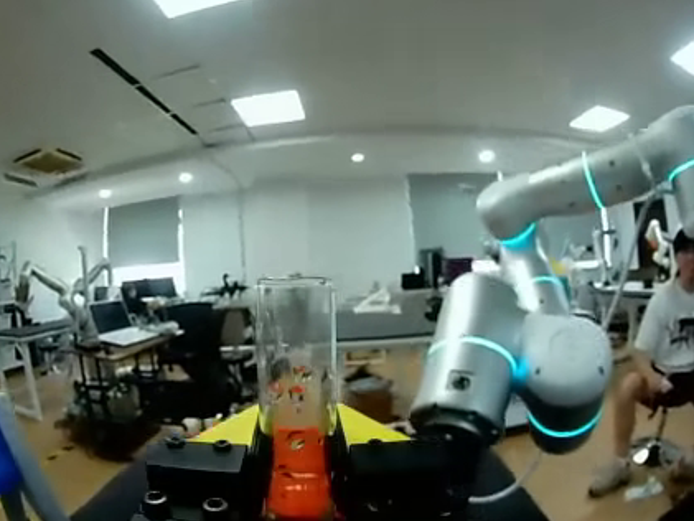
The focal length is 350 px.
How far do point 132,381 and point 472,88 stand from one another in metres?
3.804

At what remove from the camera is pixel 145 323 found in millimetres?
2141

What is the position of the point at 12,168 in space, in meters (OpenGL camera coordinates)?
(-3.830, 1.176, -2.582)

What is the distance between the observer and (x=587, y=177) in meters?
0.449

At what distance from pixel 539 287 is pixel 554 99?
3450 mm

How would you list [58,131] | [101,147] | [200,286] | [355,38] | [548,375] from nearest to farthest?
[548,375], [355,38], [58,131], [101,147], [200,286]

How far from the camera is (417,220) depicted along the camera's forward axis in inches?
210.34

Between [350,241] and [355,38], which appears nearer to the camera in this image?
[355,38]

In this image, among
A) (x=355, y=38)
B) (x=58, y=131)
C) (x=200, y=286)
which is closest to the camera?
(x=355, y=38)

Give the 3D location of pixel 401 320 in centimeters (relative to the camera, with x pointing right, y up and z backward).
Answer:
(35.7, -38.5, -223.5)

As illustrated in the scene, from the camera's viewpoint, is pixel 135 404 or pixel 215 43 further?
pixel 135 404

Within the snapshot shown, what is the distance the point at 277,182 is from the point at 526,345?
5.141 m

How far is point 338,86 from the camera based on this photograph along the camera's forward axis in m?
2.727

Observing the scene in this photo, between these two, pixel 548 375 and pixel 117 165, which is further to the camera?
pixel 117 165

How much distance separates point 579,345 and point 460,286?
158 millimetres

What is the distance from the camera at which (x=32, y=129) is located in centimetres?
206.6

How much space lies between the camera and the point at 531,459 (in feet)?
5.189

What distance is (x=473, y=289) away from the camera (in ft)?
1.237

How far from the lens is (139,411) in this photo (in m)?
2.066

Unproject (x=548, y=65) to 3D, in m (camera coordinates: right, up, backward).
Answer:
(1.736, 1.620, -2.240)

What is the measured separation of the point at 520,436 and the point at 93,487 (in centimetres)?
257.3

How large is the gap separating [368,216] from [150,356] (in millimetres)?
3631

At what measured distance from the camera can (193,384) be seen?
1.447 meters
